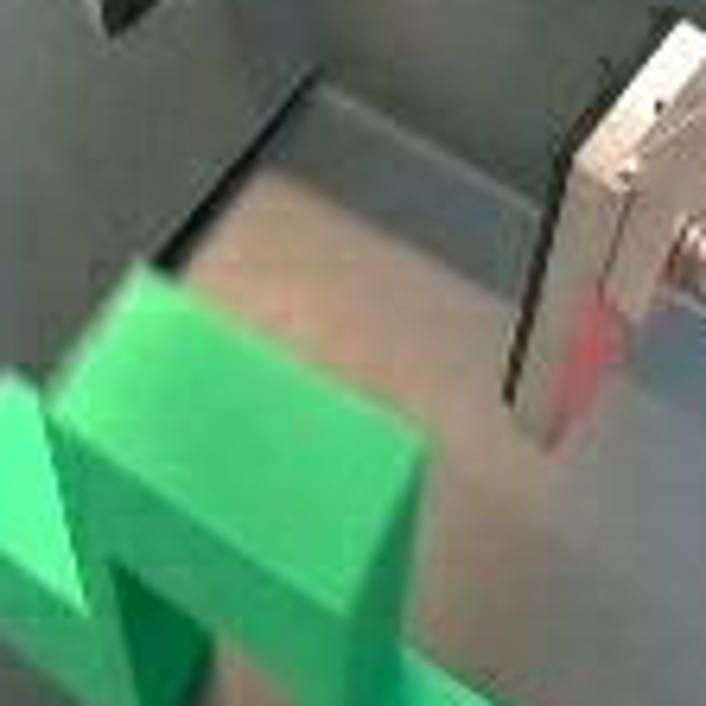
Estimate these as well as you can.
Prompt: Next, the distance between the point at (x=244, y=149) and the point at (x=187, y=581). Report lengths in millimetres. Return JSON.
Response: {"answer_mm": 184}

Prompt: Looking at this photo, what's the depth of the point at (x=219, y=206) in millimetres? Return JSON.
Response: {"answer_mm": 334}

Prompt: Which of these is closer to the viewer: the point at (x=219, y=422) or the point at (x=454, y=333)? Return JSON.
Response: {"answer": "point at (x=219, y=422)"}

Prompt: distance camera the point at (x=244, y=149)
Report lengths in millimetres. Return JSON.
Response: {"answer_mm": 339}

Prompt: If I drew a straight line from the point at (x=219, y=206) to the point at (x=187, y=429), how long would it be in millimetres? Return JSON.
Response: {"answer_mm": 173}

